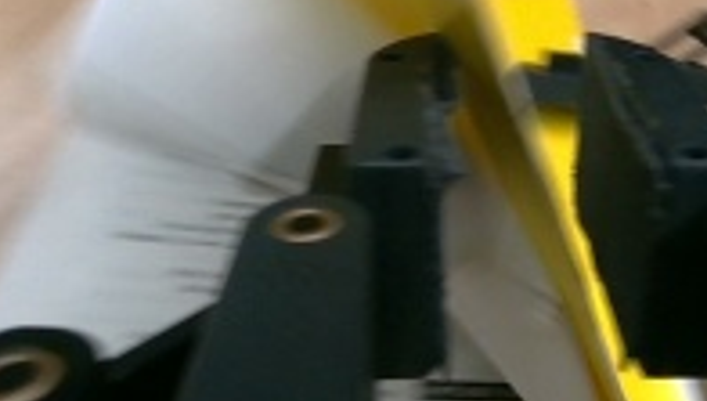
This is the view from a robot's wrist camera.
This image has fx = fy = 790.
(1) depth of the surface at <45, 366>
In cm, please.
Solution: 6.8 centimetres.
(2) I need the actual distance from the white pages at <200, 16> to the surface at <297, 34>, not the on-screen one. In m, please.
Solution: 0.032 metres.
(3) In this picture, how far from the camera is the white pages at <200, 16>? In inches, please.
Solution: 10.3 inches.
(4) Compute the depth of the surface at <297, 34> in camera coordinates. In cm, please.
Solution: 26.9 centimetres.
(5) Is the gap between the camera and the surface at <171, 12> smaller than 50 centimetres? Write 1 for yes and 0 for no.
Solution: 1
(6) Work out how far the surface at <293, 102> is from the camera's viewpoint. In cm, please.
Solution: 25.5 centimetres.
